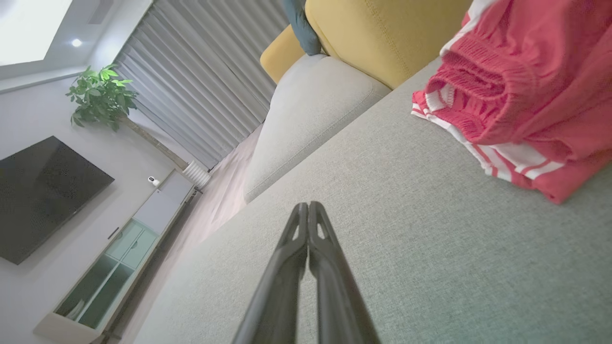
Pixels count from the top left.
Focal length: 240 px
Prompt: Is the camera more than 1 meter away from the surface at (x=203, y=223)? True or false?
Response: True

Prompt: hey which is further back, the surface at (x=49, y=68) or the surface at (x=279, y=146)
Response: The surface at (x=49, y=68)

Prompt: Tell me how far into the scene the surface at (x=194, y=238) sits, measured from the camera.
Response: 2.09 meters

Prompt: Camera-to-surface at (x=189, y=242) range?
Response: 2.09 meters

